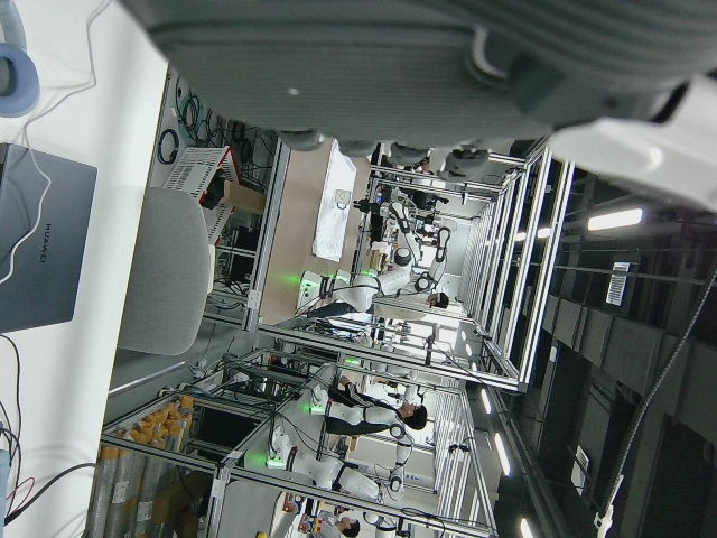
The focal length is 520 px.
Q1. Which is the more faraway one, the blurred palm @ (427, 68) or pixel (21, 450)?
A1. pixel (21, 450)

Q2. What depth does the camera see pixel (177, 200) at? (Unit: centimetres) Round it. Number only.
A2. 116

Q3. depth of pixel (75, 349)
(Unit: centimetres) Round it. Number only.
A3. 100

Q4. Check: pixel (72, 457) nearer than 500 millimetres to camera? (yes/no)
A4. No.

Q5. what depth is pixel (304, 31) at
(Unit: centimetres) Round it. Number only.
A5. 9

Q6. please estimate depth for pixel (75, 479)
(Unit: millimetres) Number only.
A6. 1038

